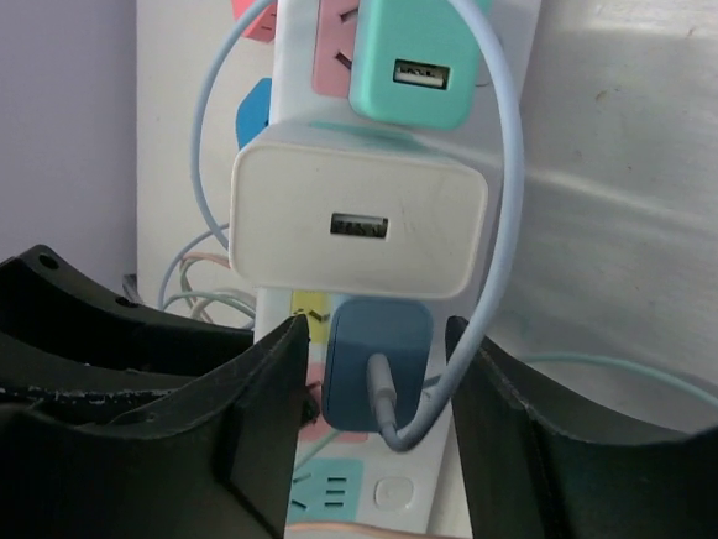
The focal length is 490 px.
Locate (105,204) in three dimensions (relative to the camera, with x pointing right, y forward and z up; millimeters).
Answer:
(-314, 613, 81)

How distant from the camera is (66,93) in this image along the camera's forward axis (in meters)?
0.550

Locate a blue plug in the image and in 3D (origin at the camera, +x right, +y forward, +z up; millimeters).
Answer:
[378, 328], at (5, 128, -15)

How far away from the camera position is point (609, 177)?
14.4 cm

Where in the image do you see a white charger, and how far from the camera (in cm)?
(360,225), 10.9 cm

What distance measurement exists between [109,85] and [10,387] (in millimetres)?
530

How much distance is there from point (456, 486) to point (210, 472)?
0.553ft

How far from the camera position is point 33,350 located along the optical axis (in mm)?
157

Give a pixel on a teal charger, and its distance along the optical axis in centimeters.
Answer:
[420, 52], 11.1 centimeters

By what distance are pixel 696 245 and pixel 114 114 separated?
62.0 cm

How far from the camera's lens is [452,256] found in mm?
112

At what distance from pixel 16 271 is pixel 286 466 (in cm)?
13.8

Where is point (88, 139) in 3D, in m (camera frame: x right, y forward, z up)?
(-0.316, 0.578, 0.153)

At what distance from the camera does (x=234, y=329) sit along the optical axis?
208 mm

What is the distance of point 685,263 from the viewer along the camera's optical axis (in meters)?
0.130

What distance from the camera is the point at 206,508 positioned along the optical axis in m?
0.068

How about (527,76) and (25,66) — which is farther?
(25,66)

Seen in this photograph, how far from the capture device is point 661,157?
13.2 cm

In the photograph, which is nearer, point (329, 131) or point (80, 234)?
point (329, 131)

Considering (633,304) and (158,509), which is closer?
(158,509)
